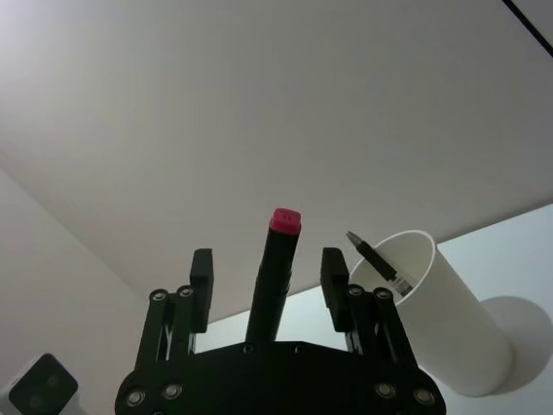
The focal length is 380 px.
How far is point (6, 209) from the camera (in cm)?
89.8
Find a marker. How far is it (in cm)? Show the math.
Position in the image: (273, 270)
Endpoints: (257, 274), (289, 280)
Size in pixels = √((289 - 257)² + (280 - 274)²) = 33 px
Real size ≈ 1.3 cm
Distance from the camera = focal length · real size / size in pixels = 380 · 1.3 / 33 = 15.0 cm
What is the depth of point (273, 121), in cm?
48.5
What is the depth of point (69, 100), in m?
0.654
